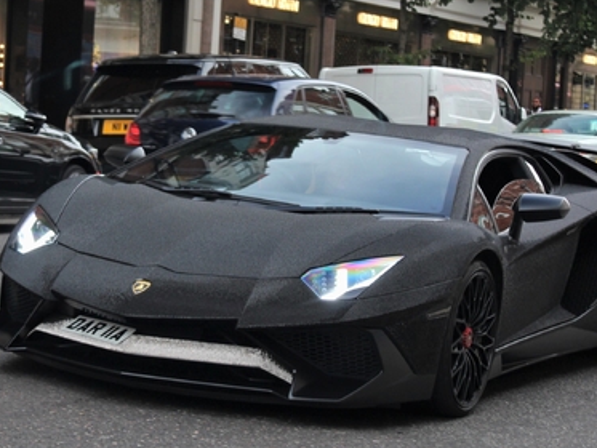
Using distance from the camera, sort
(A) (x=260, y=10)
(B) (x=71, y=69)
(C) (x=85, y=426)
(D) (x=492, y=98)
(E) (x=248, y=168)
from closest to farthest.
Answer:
1. (C) (x=85, y=426)
2. (E) (x=248, y=168)
3. (D) (x=492, y=98)
4. (B) (x=71, y=69)
5. (A) (x=260, y=10)

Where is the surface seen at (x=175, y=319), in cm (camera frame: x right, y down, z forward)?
(-47, 36, 580)

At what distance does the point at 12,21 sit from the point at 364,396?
2372 centimetres

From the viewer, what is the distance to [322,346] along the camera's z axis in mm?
5829

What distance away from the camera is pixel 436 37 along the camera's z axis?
44.4 meters

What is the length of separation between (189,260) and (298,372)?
0.63 m

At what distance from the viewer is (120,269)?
6.02 metres

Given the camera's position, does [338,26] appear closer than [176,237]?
No

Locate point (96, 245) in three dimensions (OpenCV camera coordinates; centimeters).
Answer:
(-83, 9, 621)

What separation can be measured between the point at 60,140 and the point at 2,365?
8686 mm

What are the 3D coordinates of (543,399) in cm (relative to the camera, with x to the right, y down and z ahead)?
(115, 82, 720)

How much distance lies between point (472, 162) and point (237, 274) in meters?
1.60

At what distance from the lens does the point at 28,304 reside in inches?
246

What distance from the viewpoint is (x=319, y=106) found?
15.1 meters

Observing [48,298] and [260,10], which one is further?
[260,10]

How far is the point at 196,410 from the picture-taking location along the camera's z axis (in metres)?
6.00

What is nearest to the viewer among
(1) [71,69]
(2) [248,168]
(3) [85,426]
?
(3) [85,426]

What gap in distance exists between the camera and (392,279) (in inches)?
233

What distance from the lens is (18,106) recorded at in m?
14.7

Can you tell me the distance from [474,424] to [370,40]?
34.5m

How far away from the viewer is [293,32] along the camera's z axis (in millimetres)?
37076

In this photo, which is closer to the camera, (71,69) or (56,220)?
(56,220)

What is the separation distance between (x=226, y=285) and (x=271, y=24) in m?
30.6
